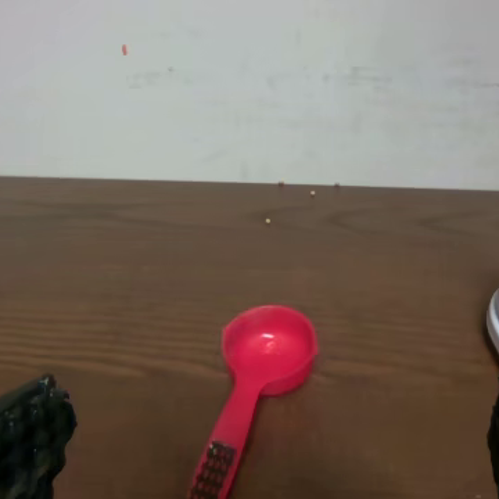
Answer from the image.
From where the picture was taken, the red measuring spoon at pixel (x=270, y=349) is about 32.4 centimeters away.
